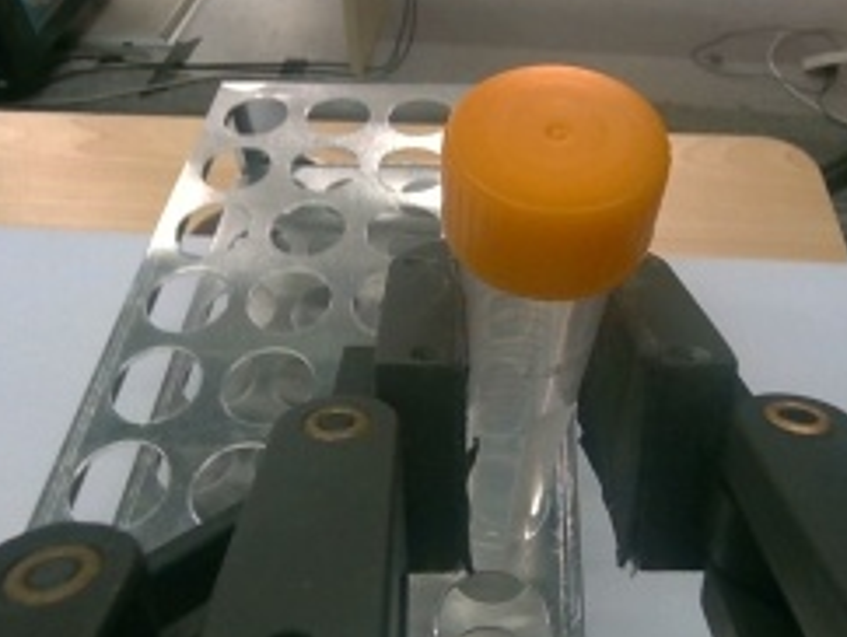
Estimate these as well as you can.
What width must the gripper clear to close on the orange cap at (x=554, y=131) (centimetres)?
1.8 centimetres.
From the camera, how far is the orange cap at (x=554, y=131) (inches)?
2.5 inches.
